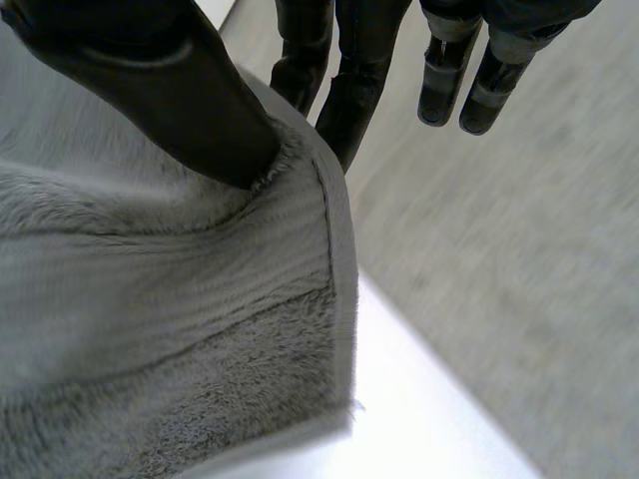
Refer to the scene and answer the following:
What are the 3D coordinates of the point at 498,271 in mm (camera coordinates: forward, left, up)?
(638, -297, -58)

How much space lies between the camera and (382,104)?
2.469ft

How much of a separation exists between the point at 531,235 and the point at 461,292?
0.474ft

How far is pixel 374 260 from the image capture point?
0.76 meters

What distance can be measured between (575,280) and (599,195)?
0.13 meters

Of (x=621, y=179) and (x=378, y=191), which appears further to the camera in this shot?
(x=378, y=191)

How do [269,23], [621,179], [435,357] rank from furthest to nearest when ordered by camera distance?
1. [269,23]
2. [435,357]
3. [621,179]

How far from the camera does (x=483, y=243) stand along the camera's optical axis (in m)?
0.65

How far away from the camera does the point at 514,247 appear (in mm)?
626

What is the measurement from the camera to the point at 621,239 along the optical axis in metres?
0.55

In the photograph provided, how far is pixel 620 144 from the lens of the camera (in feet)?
1.82

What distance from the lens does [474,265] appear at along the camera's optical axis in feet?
2.16

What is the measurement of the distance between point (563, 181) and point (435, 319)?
300 millimetres

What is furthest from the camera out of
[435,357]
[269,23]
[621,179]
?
[269,23]

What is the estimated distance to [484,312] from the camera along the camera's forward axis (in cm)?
64.8

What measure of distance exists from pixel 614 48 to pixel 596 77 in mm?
43

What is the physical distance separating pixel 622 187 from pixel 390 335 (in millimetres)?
401

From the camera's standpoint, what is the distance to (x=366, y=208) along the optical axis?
2.516 feet

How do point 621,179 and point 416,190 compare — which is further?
point 416,190

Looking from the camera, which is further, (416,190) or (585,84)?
(416,190)

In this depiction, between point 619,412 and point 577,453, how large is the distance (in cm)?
8.7

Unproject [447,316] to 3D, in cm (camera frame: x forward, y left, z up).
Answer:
(68.0, -22.8, -14.0)

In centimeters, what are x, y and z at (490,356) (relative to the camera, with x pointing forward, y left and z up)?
(64.2, -28.7, -19.8)
